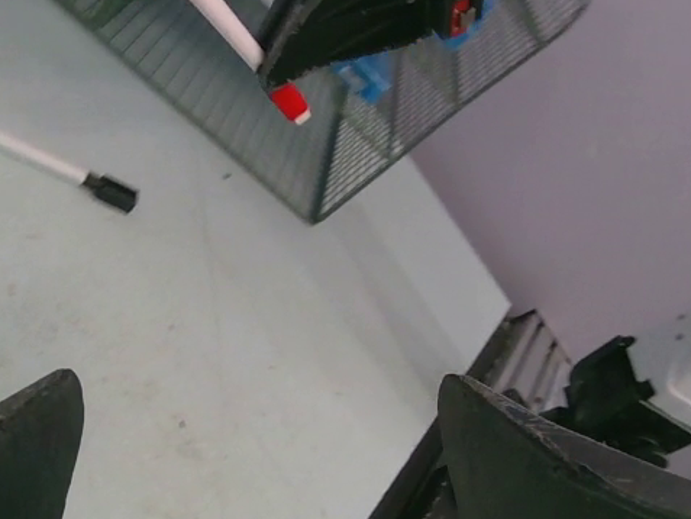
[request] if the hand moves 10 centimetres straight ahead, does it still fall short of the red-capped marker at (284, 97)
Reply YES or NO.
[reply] YES
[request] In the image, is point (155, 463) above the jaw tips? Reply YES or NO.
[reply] NO
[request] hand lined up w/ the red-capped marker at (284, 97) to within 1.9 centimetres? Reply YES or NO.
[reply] NO
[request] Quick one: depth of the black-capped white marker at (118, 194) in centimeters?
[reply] 36.8 centimetres
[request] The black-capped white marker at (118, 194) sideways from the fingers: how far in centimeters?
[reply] 8.4 centimetres left
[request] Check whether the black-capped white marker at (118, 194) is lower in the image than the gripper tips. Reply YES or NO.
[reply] NO
